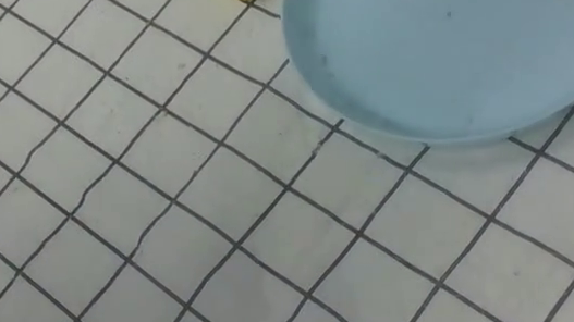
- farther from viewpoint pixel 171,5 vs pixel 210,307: Pixel 171,5
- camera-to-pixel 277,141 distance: 52.0 cm
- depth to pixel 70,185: 54.8 cm
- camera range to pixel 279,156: 51.5 cm
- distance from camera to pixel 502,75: 49.6 cm
